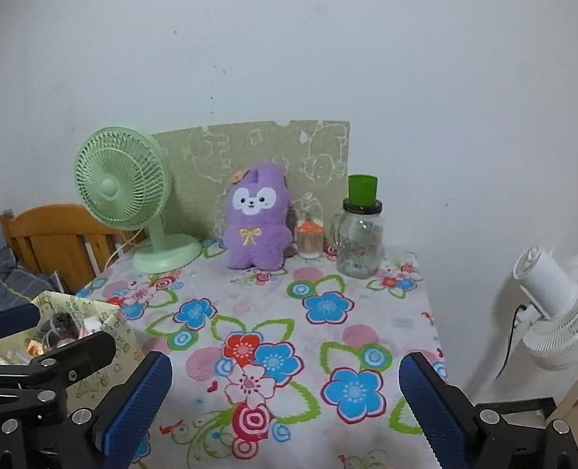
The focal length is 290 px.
Depth of the spot at (471, 185) minus depth of the spot at (434, 467)? A rough figure will do.
The front-to-back separation from the spot at (434, 467) back to the spot at (471, 185) is 35 cm.
Can you tell if the spot at (459, 437) is closer to the camera than the spot at (353, 410)?
Yes
From the camera, how far is the spot at (183, 272)? A rough figure will do.
The picture puts the spot at (183, 272) at a depth of 58 cm.
